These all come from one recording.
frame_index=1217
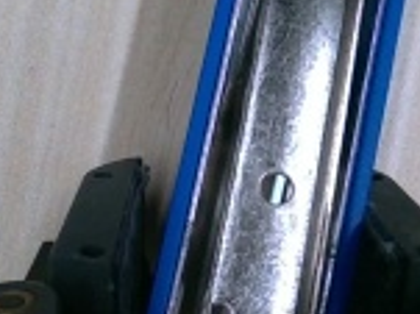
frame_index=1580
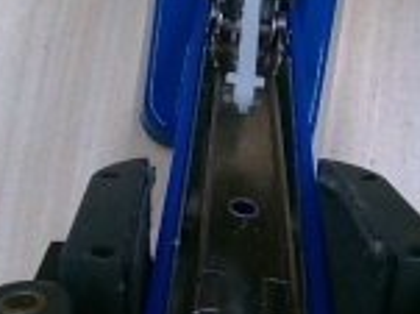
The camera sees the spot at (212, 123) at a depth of 0.112 m.
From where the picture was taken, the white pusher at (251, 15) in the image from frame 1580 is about 0.137 m away.
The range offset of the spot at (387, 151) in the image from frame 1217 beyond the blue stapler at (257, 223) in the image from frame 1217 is 0.036 m.
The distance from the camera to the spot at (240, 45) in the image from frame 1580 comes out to 0.133 m.
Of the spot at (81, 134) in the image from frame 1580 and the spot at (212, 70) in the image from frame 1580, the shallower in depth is the spot at (212, 70) in the image from frame 1580.
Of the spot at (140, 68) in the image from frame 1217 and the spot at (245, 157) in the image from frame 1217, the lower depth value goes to the spot at (245, 157) in the image from frame 1217.
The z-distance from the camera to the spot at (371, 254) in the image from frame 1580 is 0.077 m.
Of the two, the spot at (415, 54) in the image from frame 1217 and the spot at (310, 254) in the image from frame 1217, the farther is the spot at (415, 54) in the image from frame 1217.
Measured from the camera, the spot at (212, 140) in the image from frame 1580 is 0.108 m away.
